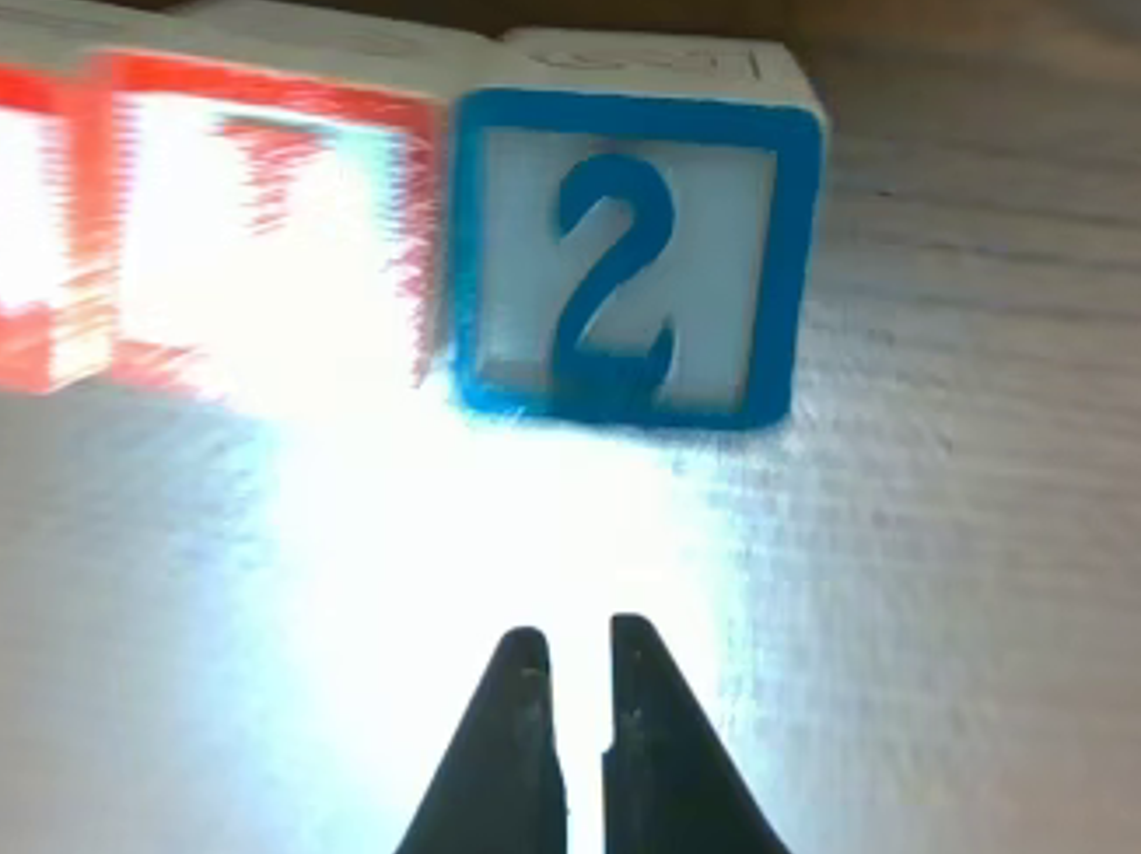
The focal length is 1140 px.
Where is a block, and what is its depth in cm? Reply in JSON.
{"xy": [642, 138], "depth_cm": 8.8}
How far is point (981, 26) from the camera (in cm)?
11.1
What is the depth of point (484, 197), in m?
0.091
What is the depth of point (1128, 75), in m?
0.111
